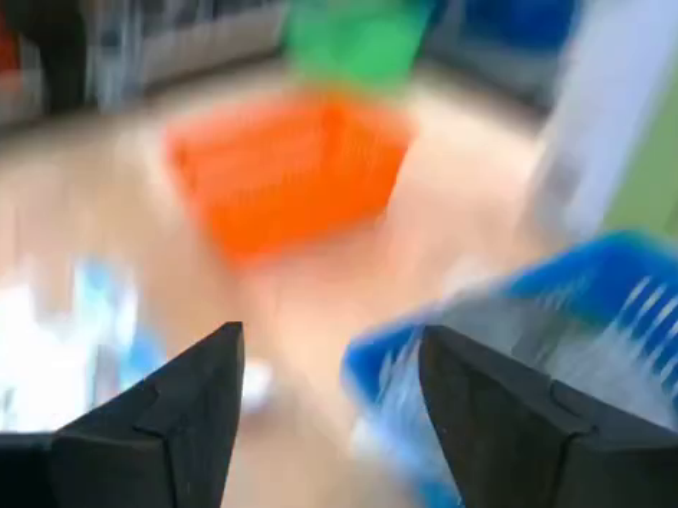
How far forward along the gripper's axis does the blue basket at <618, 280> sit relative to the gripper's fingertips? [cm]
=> 10.3 cm
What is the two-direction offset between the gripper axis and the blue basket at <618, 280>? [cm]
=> right by 14.5 cm; down by 2.8 cm
